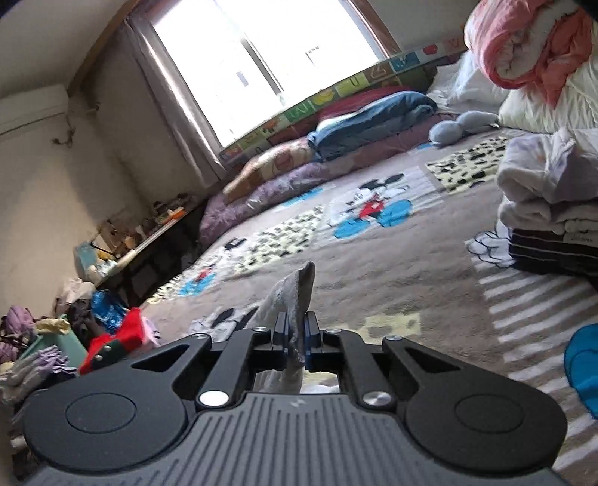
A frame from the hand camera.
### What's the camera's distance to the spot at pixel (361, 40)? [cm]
125

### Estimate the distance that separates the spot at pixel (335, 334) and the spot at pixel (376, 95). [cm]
146

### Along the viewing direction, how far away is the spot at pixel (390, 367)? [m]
0.07

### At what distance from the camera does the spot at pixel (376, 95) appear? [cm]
122

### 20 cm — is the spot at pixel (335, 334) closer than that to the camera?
yep

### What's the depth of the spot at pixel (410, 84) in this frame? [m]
1.19

